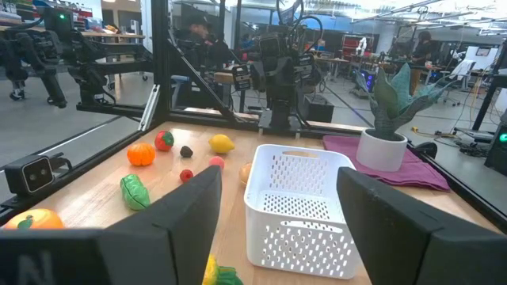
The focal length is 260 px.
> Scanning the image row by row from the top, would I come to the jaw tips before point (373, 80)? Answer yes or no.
No
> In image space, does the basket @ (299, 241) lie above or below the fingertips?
Below
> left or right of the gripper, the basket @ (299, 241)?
right
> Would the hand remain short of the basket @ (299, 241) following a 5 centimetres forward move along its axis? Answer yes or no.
Yes
